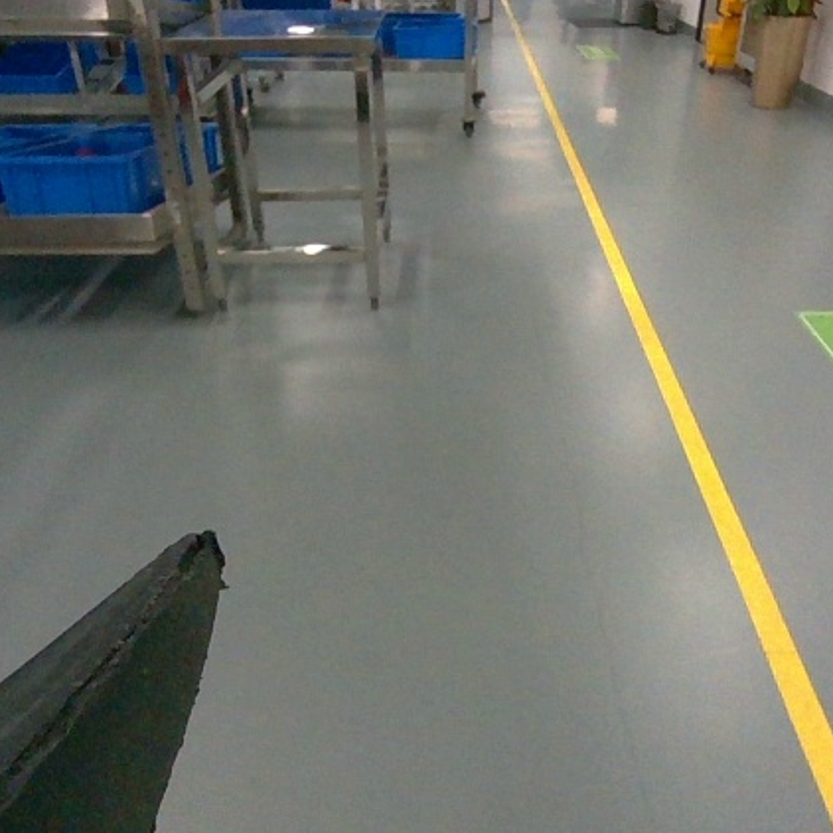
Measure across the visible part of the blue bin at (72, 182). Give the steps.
Physical size: about 38.9 cm
Opposite edges: (7, 198), (157, 162)
Size in the image = sqrt((157 - 7)^2 + (198 - 162)^2) = 154 px
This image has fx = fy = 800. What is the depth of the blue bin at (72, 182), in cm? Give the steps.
Depth = focal length * physical size / size in the image = 800 * 38.9 / 154 = 202.1 cm
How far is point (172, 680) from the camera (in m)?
0.086
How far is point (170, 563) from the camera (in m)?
0.089
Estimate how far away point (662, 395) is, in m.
2.016
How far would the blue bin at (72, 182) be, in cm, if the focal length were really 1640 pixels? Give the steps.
Depth = focal length * physical size / size in the image = 1640 * 38.9 / 154 = 414.3 cm
